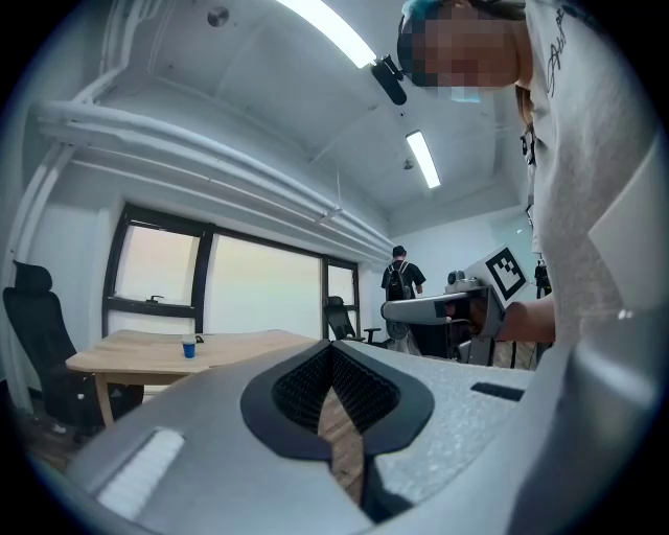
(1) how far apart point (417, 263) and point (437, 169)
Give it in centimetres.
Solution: approximately 201.7 cm
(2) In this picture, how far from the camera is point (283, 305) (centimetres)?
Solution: approximately 196.0 cm
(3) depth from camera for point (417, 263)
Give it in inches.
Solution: approximately 127.7 in
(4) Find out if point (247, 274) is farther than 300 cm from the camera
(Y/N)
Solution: N
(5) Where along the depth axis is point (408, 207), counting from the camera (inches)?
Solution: approximately 142.9 in
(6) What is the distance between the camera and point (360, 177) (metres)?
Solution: approximately 2.846 m
